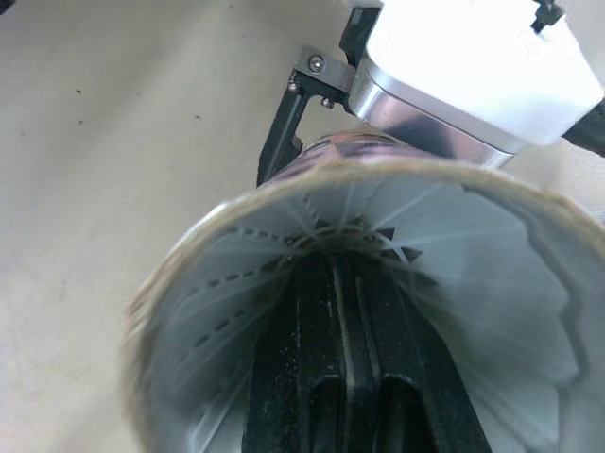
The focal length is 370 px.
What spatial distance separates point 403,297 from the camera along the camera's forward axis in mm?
73

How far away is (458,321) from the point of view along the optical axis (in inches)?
3.17

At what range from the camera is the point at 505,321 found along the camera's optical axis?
74mm

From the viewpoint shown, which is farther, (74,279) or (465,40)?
(74,279)

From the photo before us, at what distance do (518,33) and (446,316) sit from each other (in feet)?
0.201

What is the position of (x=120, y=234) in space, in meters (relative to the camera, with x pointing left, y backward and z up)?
(0.087, -0.174, -0.003)

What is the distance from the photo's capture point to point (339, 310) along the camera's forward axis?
0.066 m

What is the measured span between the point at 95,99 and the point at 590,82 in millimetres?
197

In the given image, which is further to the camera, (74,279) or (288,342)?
(74,279)

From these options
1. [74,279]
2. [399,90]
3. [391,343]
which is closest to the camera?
[391,343]

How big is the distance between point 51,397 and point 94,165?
0.348 feet

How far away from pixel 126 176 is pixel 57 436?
0.118 m

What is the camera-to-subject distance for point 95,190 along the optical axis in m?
0.175

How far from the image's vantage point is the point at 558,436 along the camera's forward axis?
66mm

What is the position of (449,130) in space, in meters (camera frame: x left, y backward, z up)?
(-0.034, -0.085, 0.022)

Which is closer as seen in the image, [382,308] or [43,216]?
[382,308]

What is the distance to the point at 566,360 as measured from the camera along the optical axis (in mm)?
65

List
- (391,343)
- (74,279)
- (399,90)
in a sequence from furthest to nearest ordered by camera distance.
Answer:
(74,279), (399,90), (391,343)

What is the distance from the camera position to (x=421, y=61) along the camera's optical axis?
7.8cm

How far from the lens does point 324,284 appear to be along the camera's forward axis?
0.239ft

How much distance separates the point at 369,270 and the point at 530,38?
0.058 metres

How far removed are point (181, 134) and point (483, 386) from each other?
169 mm

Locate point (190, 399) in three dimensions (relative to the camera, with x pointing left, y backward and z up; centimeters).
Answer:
(2.0, -6.6, -3.1)
